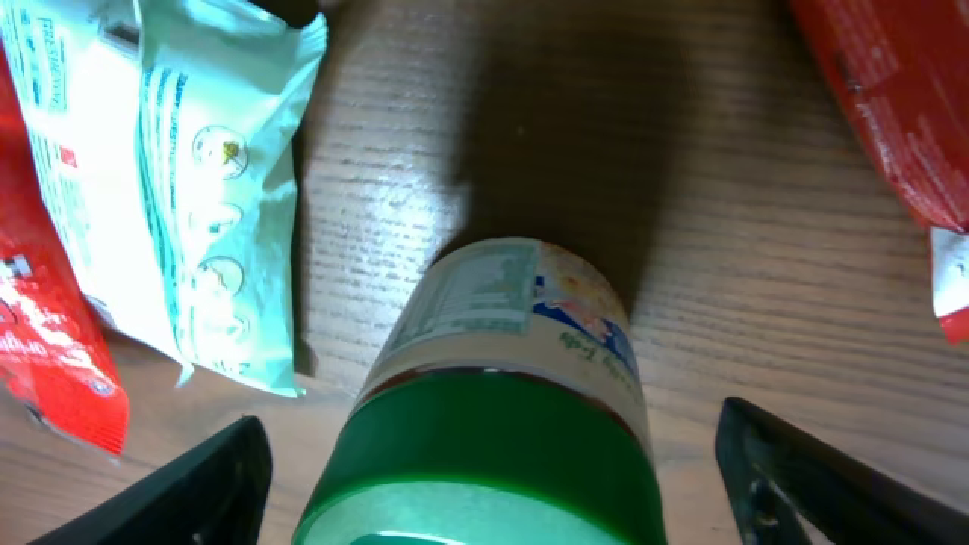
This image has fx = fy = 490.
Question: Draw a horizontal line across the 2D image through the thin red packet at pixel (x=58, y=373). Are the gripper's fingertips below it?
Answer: yes

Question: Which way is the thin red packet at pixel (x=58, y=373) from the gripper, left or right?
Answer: left

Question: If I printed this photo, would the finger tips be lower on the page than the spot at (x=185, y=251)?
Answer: yes

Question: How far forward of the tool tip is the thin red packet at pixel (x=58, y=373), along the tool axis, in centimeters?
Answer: 5.6 cm

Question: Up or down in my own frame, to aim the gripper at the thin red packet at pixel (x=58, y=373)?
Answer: down

